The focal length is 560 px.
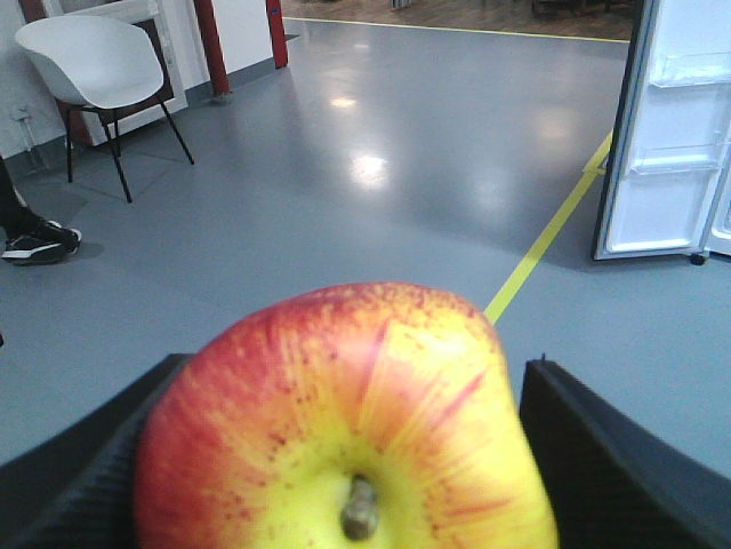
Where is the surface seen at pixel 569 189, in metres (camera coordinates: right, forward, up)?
(0.940, 2.590, 0.308)

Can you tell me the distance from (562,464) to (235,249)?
2.329 m

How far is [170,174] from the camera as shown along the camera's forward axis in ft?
9.981

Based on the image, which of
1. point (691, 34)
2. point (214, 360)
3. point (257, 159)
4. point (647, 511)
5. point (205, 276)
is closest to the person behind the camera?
point (647, 511)

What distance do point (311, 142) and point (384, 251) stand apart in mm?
1269

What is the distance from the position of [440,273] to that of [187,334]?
0.921 metres

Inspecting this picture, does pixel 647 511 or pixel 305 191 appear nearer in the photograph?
pixel 647 511

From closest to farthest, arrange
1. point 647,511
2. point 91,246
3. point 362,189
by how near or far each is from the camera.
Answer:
1. point 647,511
2. point 91,246
3. point 362,189

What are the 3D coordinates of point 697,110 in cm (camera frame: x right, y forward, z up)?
(100.6, 171.3, 44.2)

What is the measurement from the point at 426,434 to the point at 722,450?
1641 mm

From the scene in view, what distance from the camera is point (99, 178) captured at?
3.053m

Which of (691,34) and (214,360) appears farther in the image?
(691,34)

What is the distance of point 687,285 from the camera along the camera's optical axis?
194.1cm

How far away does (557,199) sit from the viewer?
2517 mm

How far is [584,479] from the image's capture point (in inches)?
3.39

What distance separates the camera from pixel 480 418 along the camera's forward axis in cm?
8.8

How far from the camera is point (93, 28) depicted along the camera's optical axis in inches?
109.36

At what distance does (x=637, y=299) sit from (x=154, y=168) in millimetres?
2477

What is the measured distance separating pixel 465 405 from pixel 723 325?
2020mm

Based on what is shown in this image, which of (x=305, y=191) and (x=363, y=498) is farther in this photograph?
(x=305, y=191)

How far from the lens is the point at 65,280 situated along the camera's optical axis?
7.374ft

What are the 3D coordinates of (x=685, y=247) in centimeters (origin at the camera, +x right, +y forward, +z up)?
(112.9, 199.3, 3.2)

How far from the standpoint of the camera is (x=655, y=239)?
198.0 centimetres
